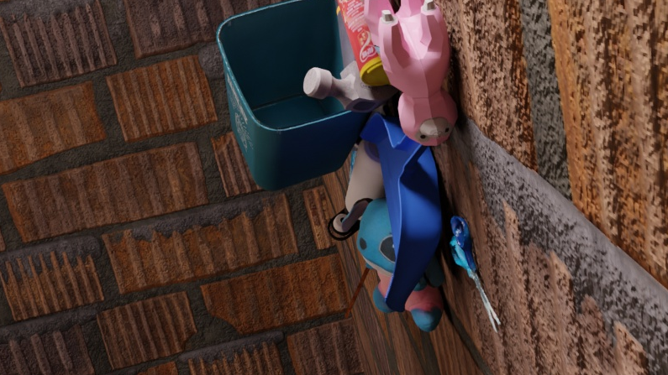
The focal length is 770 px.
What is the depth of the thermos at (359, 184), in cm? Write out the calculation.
Edges: (371, 143), (338, 240)
Real size across the view ≈ 15.7 cm
Size in the image = √((371 − 338)² + (240 − 143)²) = 102 px
Distance from the camera = focal length × real size ÷ size in the image = 770 × 15.7 ÷ 102 = 118.5 cm
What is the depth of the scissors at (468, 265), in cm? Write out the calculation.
Edges: (456, 215), (495, 332)
Real size across the view ≈ 13.2 cm
Size in the image = √((495 − 456)² + (332 − 215)²) = 123 px
Distance from the camera = focal length × real size ÷ size in the image = 770 × 13.2 ÷ 123 = 82.6 cm
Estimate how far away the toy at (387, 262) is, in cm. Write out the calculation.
Edges: (381, 198), (422, 331)
Real size across the view ≈ 19.4 cm
Size in the image = √((422 − 381)² + (331 − 198)²) = 139 px
Distance from the camera = focal length × real size ÷ size in the image = 770 × 19.4 ÷ 139 = 107.5 cm
